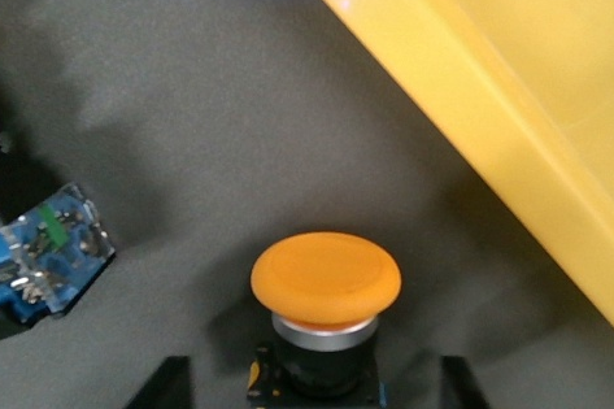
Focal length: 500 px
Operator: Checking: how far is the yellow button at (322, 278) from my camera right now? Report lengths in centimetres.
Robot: 12.8 cm
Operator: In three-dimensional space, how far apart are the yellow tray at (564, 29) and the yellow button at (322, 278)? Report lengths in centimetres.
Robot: 9.1 cm
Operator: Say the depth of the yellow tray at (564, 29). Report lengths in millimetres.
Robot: 131 mm
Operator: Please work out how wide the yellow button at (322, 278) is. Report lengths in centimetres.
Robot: 3.9 cm
